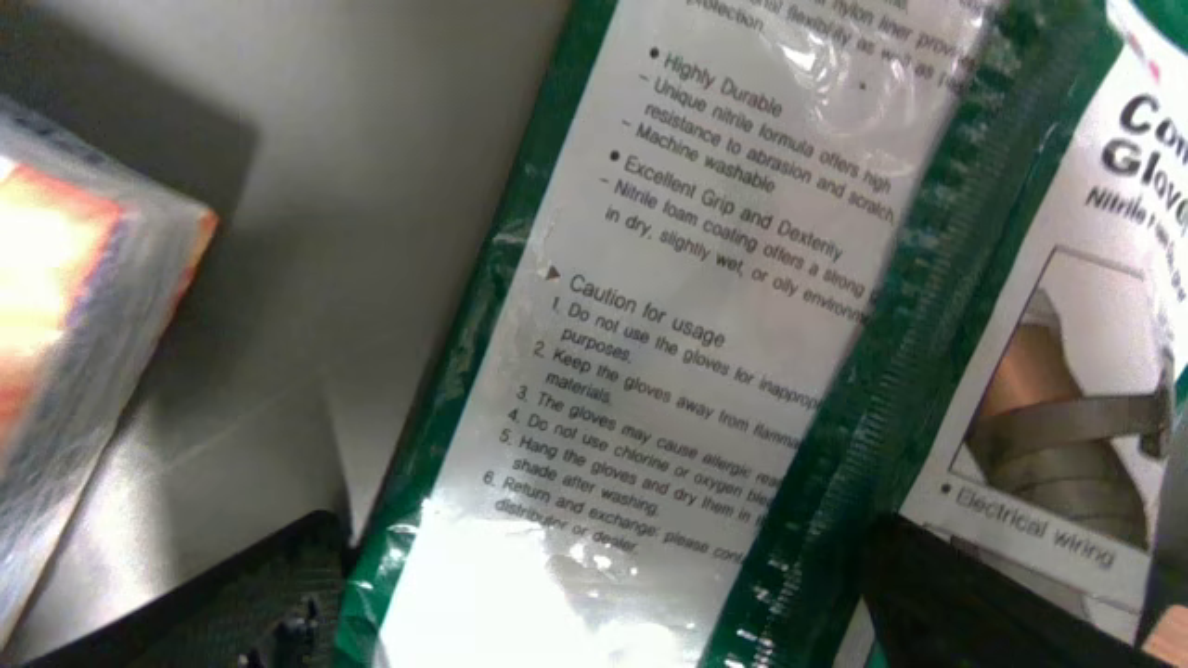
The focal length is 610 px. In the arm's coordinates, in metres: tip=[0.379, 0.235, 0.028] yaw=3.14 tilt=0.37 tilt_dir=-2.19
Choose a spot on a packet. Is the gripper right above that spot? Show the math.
Packet: at (739, 119)
Where the gripper would land: (592, 546)
Gap right in the picture ~ 0.022 m
Gap up in the picture ~ 0.066 m
Picture right, in the arm's axes = (cos(yaw), sin(yaw)) = (cos(3.14), sin(3.14)) = (-1.000, 0.002)
Picture up, in the arm's axes = (-sin(yaw), cos(yaw)) = (-0.002, -1.000)
Move = gap right * picture right + gap up * picture up = 0.022 * (-1.000, 0.002) + 0.066 * (-0.002, -1.000) = (-0.022, -0.066) m
New position = tip + move = (0.379, 0.235) + (-0.022, -0.066) = (0.357, 0.169) m
Length of the move = sqrt((-0.022)**2 + (-0.066)**2) = 0.070 m
Lined up (within 0.02 m)? 0.070 >= 0.02, so no
